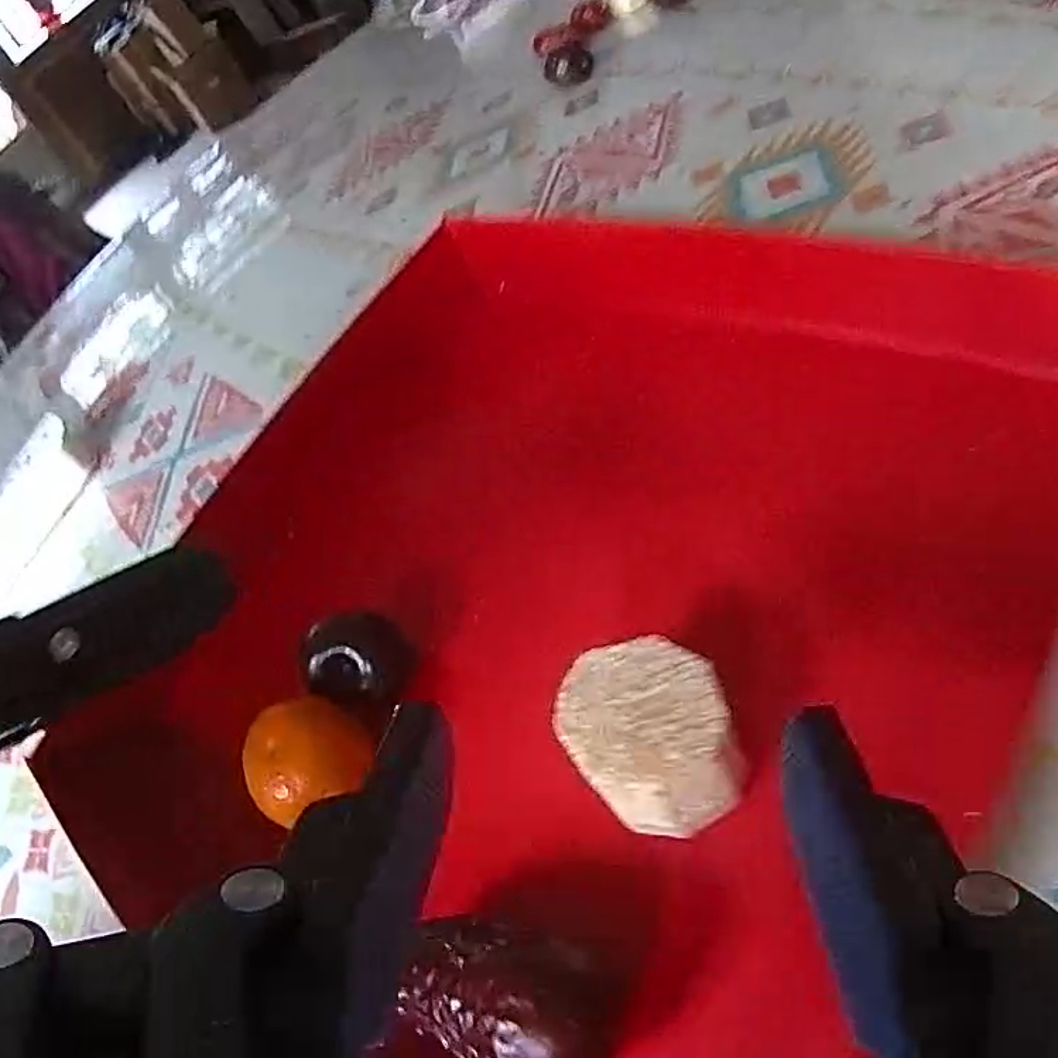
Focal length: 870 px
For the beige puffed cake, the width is 3.1 centimeters.
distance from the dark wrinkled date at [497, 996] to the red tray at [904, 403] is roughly 16.3 centimeters
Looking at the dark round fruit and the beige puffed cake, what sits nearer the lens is the beige puffed cake.
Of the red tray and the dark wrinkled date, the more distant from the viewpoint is the red tray.
